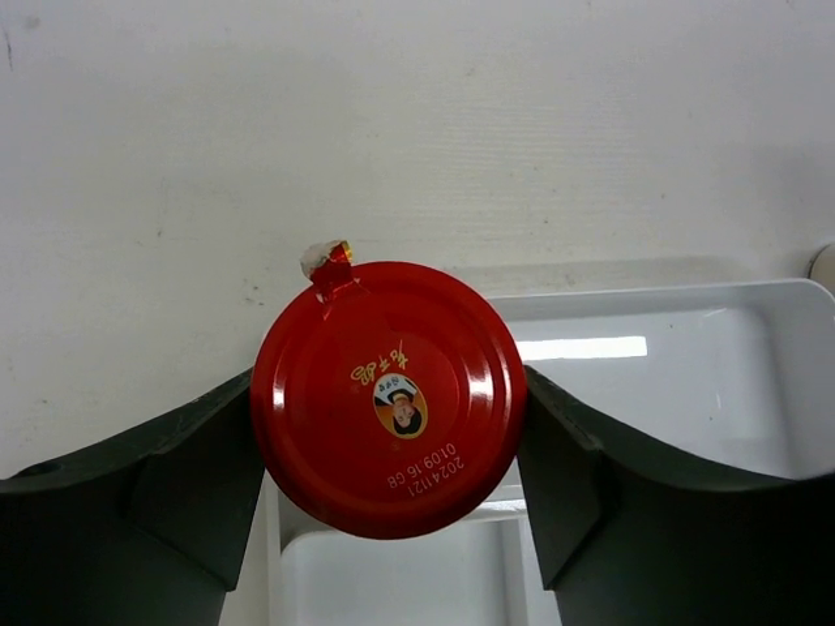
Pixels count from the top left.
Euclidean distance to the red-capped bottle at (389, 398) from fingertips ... 2.9cm
